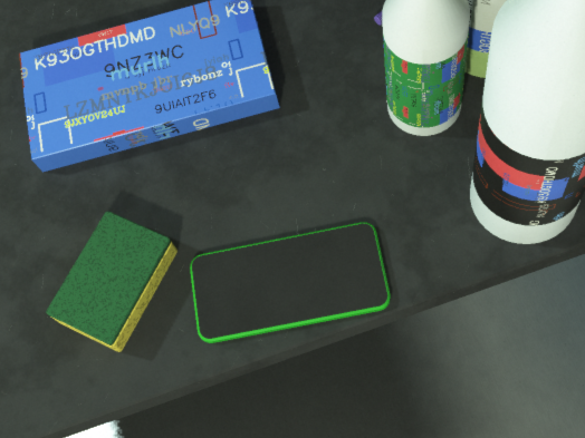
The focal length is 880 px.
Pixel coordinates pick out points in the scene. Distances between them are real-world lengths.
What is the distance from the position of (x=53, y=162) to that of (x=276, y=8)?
0.257m

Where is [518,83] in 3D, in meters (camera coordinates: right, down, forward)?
(0.133, -0.080, 0.515)

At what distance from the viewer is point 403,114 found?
74.6 centimetres

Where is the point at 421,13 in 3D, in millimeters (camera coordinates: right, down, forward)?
(92, -147, 628)

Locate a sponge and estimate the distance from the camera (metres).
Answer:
[113, 281], 0.722 metres

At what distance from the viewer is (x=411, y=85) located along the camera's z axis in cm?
69.6

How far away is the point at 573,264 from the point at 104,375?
42.94 inches

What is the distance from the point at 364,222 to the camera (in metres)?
0.738

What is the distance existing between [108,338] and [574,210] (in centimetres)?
38.4

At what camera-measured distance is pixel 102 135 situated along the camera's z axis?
78.0cm

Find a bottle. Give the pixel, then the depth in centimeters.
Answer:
(425, 45), 64.3 centimeters

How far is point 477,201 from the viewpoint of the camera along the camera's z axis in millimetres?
709

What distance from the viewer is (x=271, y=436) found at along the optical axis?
5.047 feet

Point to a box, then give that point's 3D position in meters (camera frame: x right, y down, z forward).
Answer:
(145, 81), at (-0.134, -0.125, 0.796)

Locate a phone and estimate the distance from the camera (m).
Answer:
[288,282], 0.724 m

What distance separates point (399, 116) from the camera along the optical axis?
75.6 centimetres

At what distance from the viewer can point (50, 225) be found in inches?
30.82

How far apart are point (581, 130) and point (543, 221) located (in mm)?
145
